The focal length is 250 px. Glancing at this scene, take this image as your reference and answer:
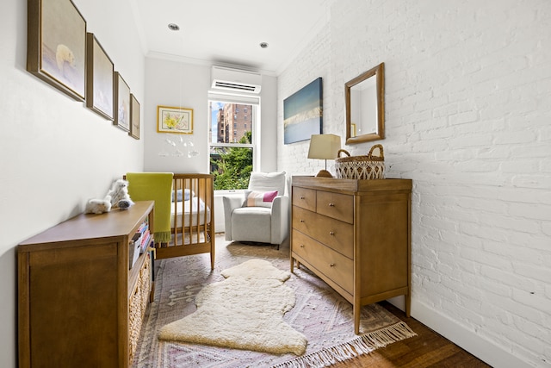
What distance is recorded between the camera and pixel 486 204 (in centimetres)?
132

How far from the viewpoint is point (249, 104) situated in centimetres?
435

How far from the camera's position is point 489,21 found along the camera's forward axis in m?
1.28

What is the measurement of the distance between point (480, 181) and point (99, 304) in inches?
72.5

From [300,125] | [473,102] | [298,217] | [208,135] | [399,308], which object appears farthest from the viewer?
[208,135]

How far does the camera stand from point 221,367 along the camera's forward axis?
1.29 metres

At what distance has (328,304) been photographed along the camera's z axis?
1.89 meters

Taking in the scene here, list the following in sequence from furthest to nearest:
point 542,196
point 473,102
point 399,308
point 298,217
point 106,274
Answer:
point 298,217, point 399,308, point 473,102, point 542,196, point 106,274

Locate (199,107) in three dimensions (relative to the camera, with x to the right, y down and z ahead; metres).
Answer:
(-1.22, -1.23, 4.02)

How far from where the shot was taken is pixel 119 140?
7.44ft

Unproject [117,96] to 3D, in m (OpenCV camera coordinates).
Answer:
(-1.30, -0.73, 2.06)

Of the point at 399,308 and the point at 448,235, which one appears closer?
the point at 448,235

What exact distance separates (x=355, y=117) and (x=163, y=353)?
2264 mm

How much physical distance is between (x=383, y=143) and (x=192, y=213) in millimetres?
1911

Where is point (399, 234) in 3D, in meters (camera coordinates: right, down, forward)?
(0.84, 0.34, 1.69)

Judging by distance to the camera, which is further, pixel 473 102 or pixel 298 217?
pixel 298 217

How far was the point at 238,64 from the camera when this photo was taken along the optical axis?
4059mm

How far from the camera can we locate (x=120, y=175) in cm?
231

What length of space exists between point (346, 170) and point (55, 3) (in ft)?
5.71

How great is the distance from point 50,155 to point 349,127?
217 centimetres

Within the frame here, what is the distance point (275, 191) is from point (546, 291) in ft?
9.03

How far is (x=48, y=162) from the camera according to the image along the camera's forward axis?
1075mm
